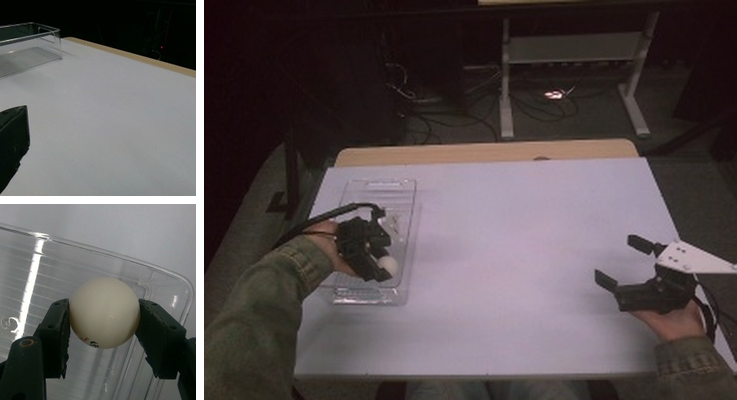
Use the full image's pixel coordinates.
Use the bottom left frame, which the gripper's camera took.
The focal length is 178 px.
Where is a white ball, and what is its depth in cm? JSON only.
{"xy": [104, 312], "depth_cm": 7.6}
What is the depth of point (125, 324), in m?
0.079
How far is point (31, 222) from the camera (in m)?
0.173
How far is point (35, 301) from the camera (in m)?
0.181
